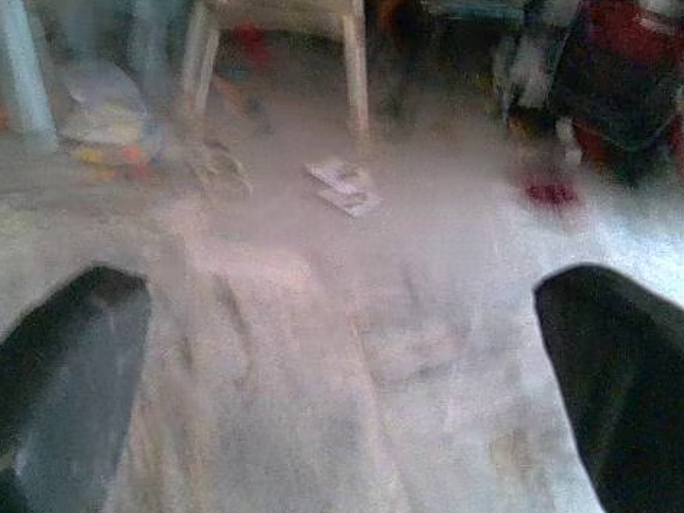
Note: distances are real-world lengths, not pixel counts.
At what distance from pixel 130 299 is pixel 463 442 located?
101.6cm

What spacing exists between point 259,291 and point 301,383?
0.799 ft

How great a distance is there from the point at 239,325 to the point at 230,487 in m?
0.329

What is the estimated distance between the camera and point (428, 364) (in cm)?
114.4

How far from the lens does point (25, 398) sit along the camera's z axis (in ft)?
0.199

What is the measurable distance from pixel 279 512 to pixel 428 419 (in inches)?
12.42

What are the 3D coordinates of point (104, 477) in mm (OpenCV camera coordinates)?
(-33, 31, 80)

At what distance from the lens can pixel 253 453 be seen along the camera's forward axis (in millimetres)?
929

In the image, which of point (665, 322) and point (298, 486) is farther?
point (298, 486)

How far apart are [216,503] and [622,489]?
2.861 ft

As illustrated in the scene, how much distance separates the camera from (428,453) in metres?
0.994

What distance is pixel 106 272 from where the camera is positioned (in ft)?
0.279

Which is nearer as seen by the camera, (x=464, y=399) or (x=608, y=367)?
(x=608, y=367)

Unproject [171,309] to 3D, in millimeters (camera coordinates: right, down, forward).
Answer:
(-331, 104, 1129)

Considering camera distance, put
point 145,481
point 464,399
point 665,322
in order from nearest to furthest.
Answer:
point 665,322
point 145,481
point 464,399

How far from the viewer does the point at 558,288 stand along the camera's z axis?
9.9cm

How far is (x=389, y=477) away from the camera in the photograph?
94.4 centimetres

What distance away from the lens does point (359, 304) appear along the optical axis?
1.234 m

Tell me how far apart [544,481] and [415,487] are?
0.224m

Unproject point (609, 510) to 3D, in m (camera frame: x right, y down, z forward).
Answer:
(0.037, 0.035, 0.085)

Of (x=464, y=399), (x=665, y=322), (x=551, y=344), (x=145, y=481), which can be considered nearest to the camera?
(x=665, y=322)

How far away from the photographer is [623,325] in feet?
0.265
